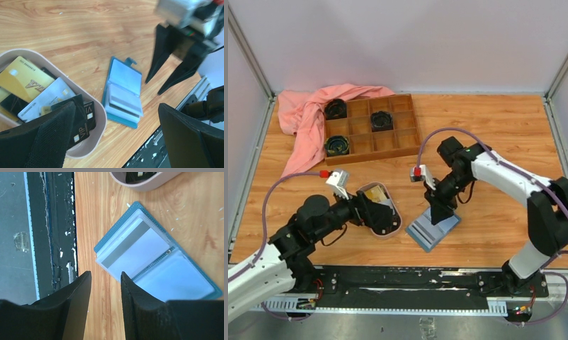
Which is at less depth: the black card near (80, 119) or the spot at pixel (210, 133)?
spot at pixel (210, 133)
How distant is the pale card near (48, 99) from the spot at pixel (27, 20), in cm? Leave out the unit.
16.5
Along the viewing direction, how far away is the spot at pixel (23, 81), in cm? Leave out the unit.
22.9
